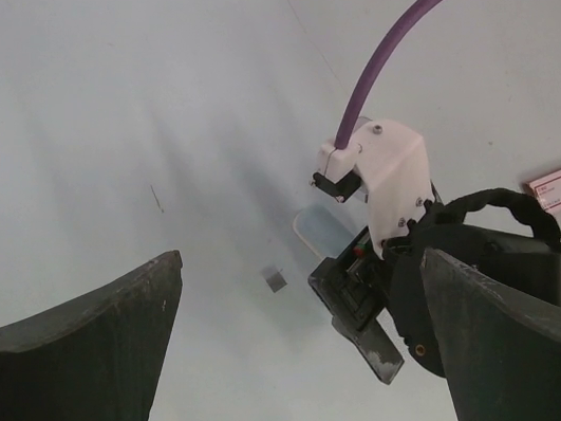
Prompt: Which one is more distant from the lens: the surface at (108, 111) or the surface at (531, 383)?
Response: The surface at (108, 111)

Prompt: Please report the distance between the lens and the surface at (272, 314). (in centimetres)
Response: 36.1 centimeters

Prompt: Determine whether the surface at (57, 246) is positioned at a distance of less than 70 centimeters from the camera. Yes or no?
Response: Yes

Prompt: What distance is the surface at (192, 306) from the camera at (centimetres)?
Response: 35.1 centimeters

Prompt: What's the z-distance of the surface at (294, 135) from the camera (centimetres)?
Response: 38.2 centimeters

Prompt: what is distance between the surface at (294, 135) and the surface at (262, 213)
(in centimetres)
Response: 7.8 centimeters

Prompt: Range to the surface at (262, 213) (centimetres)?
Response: 36.9 centimeters

